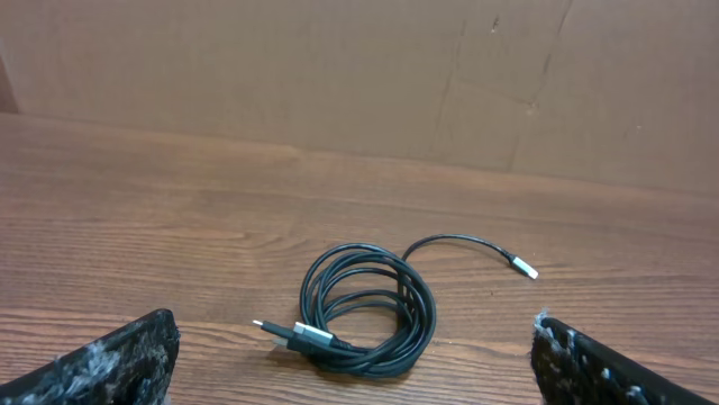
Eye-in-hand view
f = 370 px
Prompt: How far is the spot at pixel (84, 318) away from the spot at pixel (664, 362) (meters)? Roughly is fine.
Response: 0.48 m

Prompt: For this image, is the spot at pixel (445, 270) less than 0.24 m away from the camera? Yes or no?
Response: no

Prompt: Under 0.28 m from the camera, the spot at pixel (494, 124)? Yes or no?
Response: no

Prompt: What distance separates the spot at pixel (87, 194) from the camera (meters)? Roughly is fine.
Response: 0.41 m

